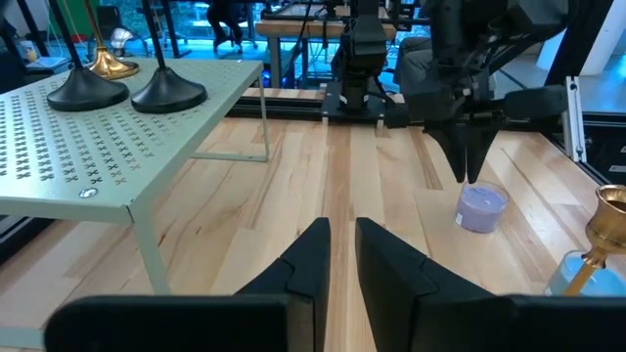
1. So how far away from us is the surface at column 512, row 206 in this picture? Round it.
approximately 0.42 metres
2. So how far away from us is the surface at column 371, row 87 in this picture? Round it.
approximately 0.61 metres
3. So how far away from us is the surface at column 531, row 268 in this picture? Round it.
approximately 0.33 metres
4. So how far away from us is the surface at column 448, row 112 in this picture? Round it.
approximately 0.31 metres
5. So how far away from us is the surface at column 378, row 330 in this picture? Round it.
approximately 0.08 metres
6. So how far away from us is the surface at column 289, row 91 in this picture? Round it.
approximately 0.77 metres
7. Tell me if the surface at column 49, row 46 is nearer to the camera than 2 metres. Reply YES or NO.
NO
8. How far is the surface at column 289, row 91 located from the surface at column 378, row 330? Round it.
approximately 0.74 metres
